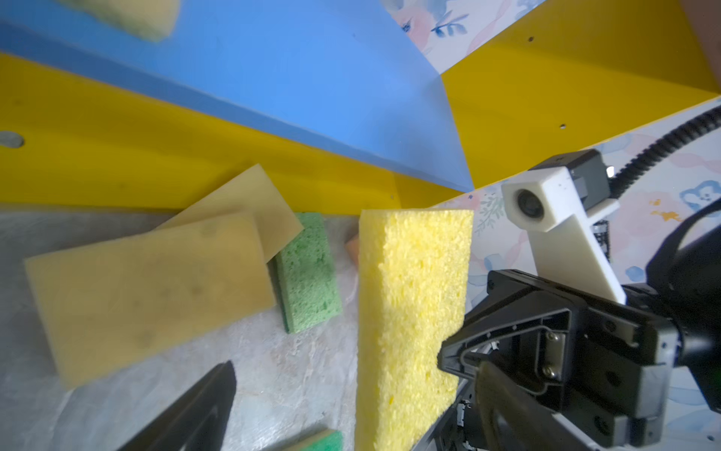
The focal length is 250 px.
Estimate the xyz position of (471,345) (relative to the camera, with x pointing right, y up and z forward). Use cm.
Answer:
(7.1, -6.4, 15.3)

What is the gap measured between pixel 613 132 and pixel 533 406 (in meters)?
0.396

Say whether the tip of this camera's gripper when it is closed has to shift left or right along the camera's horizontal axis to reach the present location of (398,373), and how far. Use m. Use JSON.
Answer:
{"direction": "right", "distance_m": 0.022}

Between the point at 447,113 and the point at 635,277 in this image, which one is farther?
the point at 635,277

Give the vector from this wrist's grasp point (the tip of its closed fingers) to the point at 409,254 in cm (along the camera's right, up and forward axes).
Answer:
(2.7, 4.1, 2.4)

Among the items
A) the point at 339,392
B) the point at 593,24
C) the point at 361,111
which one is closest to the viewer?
the point at 361,111

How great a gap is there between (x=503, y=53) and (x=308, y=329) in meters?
0.455

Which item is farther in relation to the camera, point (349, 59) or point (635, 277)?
point (635, 277)

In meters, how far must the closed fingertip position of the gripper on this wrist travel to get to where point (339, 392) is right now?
0.225

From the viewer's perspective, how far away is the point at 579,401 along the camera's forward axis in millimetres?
145

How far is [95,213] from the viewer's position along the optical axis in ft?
0.567

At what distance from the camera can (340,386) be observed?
288 mm

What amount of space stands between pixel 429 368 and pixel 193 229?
6.72 inches

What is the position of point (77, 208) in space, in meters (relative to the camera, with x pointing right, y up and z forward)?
(-0.180, 0.015, 0.164)

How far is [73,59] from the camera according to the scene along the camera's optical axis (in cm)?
7.7

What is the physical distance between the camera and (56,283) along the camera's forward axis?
130mm

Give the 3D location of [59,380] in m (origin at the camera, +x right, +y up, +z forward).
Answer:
(-0.169, -0.079, 0.144)

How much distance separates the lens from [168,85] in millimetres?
93

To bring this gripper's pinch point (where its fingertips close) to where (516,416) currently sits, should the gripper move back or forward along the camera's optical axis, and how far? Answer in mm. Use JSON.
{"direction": "back", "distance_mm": 23}

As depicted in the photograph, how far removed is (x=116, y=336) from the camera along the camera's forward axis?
14.2cm

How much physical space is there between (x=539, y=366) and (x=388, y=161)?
169 millimetres

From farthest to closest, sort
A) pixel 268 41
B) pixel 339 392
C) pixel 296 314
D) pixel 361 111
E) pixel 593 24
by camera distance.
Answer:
pixel 593 24, pixel 339 392, pixel 296 314, pixel 361 111, pixel 268 41

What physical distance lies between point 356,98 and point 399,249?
0.427 feet

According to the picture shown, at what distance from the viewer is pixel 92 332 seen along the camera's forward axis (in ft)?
0.448

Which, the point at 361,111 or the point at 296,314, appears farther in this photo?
the point at 296,314

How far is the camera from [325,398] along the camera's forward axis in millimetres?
270

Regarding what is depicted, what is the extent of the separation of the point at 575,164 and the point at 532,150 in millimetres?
266
